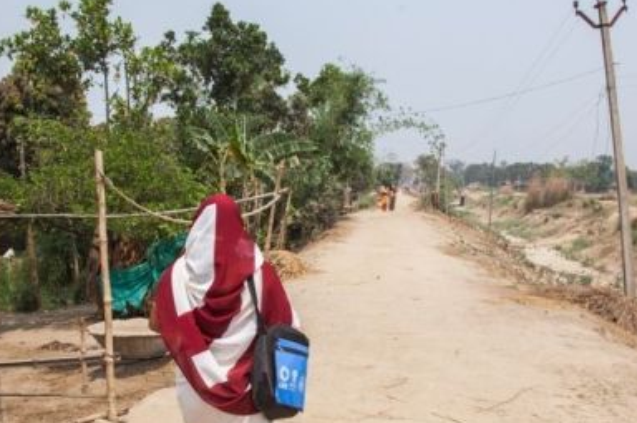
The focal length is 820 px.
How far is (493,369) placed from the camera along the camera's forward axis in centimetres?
906

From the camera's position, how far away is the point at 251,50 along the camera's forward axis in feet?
80.4

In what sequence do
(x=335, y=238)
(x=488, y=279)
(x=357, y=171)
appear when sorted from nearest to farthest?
(x=488, y=279), (x=335, y=238), (x=357, y=171)

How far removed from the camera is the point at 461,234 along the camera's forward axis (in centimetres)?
3017

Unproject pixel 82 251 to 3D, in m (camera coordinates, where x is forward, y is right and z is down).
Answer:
(19.35, -5.57, 0.95)

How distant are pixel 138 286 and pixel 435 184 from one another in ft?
127

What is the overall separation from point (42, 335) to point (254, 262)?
11662 millimetres

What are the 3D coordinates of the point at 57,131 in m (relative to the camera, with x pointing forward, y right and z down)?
(15.46, -4.86, -1.47)

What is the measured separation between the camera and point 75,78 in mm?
18069

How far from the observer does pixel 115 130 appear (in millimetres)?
16414

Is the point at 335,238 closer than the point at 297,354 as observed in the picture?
No

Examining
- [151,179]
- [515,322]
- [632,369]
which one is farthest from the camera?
[151,179]

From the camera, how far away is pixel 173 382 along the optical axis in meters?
8.90

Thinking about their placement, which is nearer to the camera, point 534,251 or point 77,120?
point 77,120

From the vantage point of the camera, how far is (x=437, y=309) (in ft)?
42.3

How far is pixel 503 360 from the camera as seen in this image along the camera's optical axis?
9.45m

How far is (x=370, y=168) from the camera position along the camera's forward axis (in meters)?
35.3

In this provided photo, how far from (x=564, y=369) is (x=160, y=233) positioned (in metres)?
7.71

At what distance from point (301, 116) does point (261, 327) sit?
25262mm

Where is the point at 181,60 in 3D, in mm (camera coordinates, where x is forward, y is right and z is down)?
(23978, -3924, -4295)

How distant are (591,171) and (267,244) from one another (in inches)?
2255

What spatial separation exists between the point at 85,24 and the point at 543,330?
11449 millimetres

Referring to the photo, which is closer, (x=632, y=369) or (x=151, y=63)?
(x=632, y=369)
